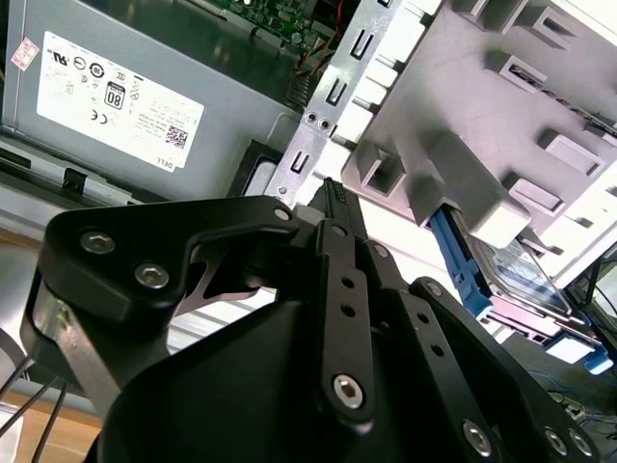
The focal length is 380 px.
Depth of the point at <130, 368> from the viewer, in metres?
That's 0.067 m.
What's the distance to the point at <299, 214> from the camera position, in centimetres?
Depth: 13.0 cm.
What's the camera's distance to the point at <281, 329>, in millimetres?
About 81 mm from the camera.
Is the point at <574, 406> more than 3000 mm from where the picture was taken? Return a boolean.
False
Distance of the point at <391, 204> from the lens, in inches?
Around 15.1 in.
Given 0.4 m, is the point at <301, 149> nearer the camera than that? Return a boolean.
True
